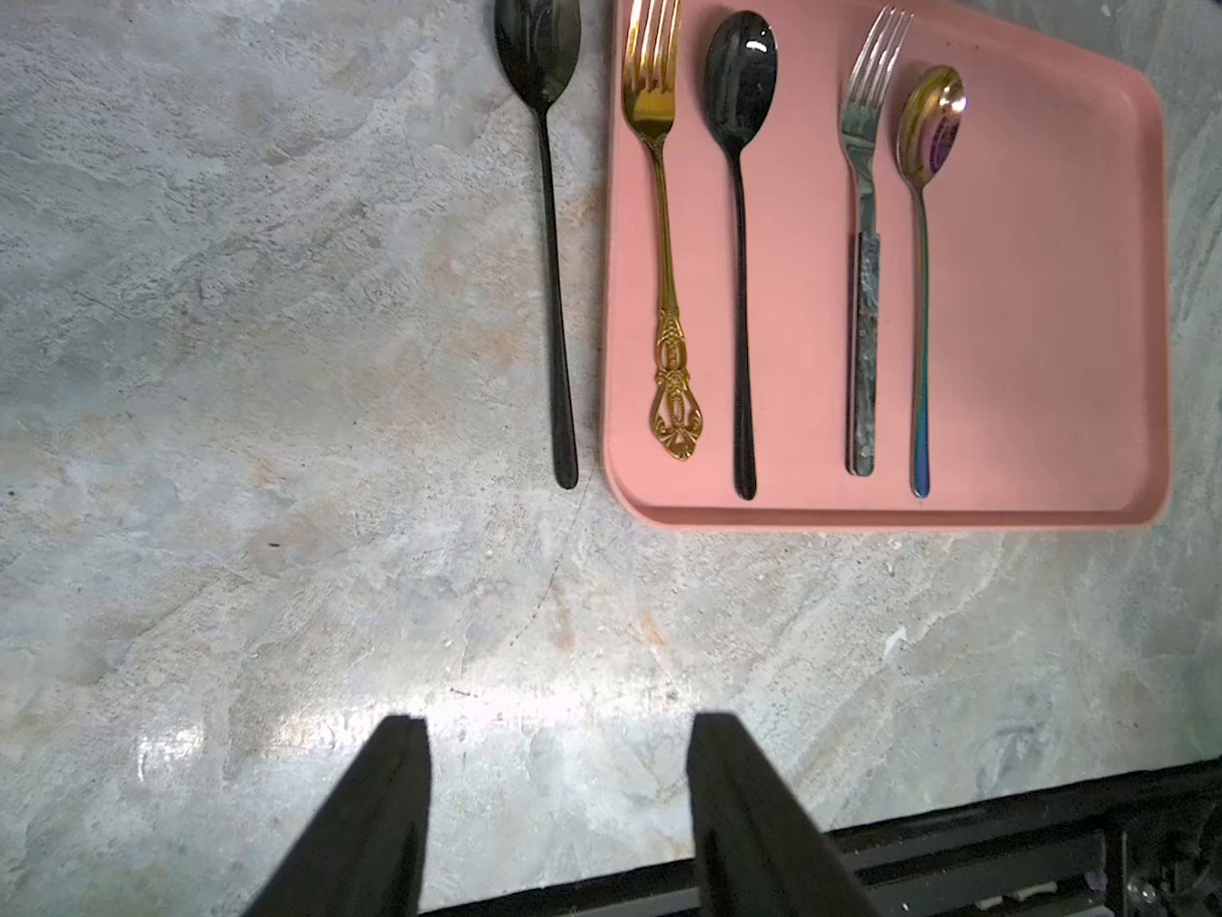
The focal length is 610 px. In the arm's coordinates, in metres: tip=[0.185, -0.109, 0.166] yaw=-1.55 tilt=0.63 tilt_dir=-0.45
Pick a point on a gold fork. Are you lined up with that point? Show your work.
Gold fork: at (656, 13)
Going straight down, the gripper lands at: (440, 558)
Offset right in the picture ≈ 0.098 m
Offset up in the picture ≈ 0.235 m
Picture right, in the arm's axes = (cos(yaw), sin(yaw)) = (cos(-1.55), sin(-1.55)) = (0.021, -1.000)
Picture up, in the arm's axes = (-sin(yaw), cos(yaw)) = (1.000, 0.021)
Move = offset right · picture right + offset up · picture up = 0.098 · (0.021, -1.000) + 0.235 · (1.000, 0.021) = (0.237, -0.093) m
Goal = tip + move = (0.185, -0.109) + (0.237, -0.093) = (0.422, -0.202) m
Length of the move = √(0.237² + (-0.093)²) = 0.255 m
Lined up (within 0.02 m)? 0.255 ≥ 0.02, so no
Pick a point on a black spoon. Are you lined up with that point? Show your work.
Black spoon: at (536, 16)
Going straight down, the gripper lands at: (440, 558)
Offset right in the picture ≈ 0.036 m
Offset up in the picture ≈ 0.214 m
Picture right, in the arm's axes = (cos(yaw), sin(yaw)) = (cos(-1.55), sin(-1.55)) = (0.021, -1.000)
Picture up, in the arm's axes = (-sin(yaw), cos(yaw)) = (1.000, 0.021)
Move = offset right · picture right + offset up · picture up = 0.036 · (0.021, -1.000) + 0.214 · (1.000, 0.021) = (0.215, -0.032) m
Goal = tip + move = (0.185, -0.109) + (0.215, -0.032) = (0.400, -0.141) m
Length of the move = √(0.215² + (-0.032)²) = 0.217 m
Lined up (within 0.02 m)? 0.217 ≥ 0.02, so no
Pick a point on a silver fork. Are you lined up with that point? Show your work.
Silver fork: at (872, 72)
Going straight down, the gripper lands at: (440, 558)
Offset right in the picture ≈ 0.228 m
Offset up in the picture ≈ 0.231 m
Picture right, in the arm's axes = (cos(yaw), sin(yaw)) = (cos(-1.55), sin(-1.55)) = (0.021, -1.000)
Picture up, in the arm's axes = (-sin(yaw), cos(yaw)) = (1.000, 0.021)
Move = offset right · picture right + offset up · picture up = 0.228 · (0.021, -1.000) + 0.231 · (1.000, 0.021) = (0.236, -0.223) m
Goal = tip + move = (0.185, -0.109) + (0.236, -0.223) = (0.421, -0.332) m
Length of the move = √(0.236² + (-0.223)²) = 0.325 m
Lined up (within 0.02 m)? 0.325 ≥ 0.02, so no
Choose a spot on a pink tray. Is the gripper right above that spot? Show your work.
Pink tray: at (1047, 193)
Going straight down, the gripper lands at: (440, 558)
Offset right in the picture ≈ 0.364 m
Offset up in the picture ≈ 0.185 m
Picture right, in the arm's axes = (cos(yaw), sin(yaw)) = (cos(-1.55), sin(-1.55)) = (0.021, -1.000)
Picture up, in the arm's axes = (-sin(yaw), cos(yaw)) = (1.000, 0.021)
Move = offset right · picture right + offset up · picture up = 0.364 · (0.021, -1.000) + 0.185 · (1.000, 0.021) = (0.193, -0.360) m
Goal = tip + move = (0.185, -0.109) + (0.193, -0.360) = (0.378, -0.469) m
Length of the move = √(0.193² + (-0.360)²) = 0.408 m
Lined up (within 0.02 m)? 0.408 ≥ 0.02, so no
